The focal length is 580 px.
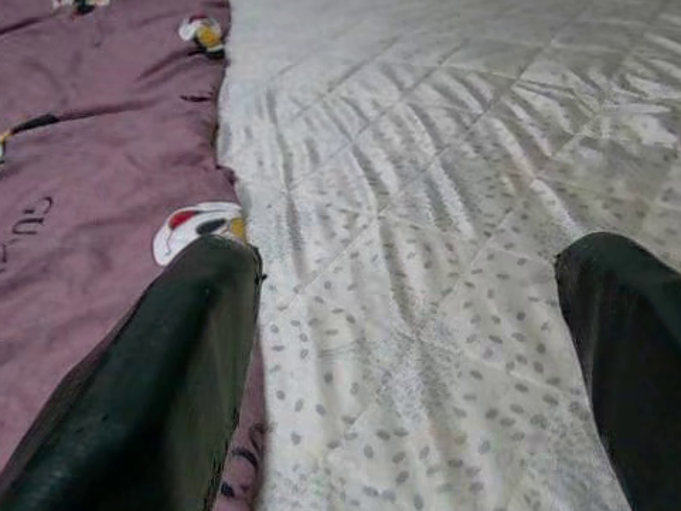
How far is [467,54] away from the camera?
701 mm

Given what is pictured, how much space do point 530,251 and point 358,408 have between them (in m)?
0.177

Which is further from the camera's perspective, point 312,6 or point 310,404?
point 312,6

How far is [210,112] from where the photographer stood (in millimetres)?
636

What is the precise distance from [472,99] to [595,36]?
21.8cm

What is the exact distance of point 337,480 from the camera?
32.0cm

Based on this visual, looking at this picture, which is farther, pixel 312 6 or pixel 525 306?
pixel 312 6

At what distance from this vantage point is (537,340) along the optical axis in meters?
0.366

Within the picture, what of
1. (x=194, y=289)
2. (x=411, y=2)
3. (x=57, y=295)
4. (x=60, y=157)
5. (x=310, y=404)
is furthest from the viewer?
(x=411, y=2)

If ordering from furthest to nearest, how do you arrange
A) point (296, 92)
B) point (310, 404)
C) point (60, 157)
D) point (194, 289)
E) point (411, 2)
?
point (411, 2) → point (296, 92) → point (60, 157) → point (310, 404) → point (194, 289)

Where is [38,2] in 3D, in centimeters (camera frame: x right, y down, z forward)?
(-49.6, -41.8, 95.5)

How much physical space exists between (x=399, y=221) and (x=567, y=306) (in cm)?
37.5

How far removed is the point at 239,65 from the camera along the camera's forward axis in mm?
773

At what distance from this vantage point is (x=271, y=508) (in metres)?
0.314

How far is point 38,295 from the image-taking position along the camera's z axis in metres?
0.432

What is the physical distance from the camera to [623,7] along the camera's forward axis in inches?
29.52

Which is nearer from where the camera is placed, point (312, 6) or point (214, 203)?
point (214, 203)

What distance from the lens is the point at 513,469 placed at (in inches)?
12.13

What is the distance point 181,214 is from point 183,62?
336mm

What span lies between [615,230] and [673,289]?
391mm

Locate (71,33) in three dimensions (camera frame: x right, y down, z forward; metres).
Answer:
(-0.404, -0.335, 0.873)

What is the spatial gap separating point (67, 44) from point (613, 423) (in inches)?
36.48

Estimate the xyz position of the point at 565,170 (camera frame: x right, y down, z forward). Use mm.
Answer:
(196, -74, 494)
